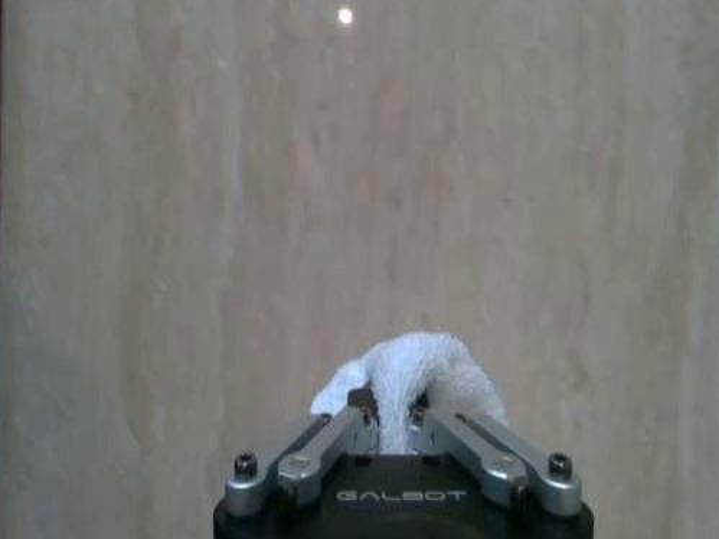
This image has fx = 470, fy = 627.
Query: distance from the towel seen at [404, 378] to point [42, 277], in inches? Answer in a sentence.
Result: Measured in 3D, the distance from the towel seen at [404, 378] to point [42, 277] is 8.6 in.
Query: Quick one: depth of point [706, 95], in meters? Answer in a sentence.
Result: The camera sees point [706, 95] at a depth of 0.253 m.
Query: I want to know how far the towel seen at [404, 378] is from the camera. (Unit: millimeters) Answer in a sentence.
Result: From the lens, the towel seen at [404, 378] is about 177 mm away.
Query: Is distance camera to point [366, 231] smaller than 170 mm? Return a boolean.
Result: False
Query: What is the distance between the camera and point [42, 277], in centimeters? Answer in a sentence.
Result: The camera sees point [42, 277] at a depth of 26.5 cm.
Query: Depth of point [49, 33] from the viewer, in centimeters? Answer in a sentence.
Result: The depth of point [49, 33] is 25.8 cm.
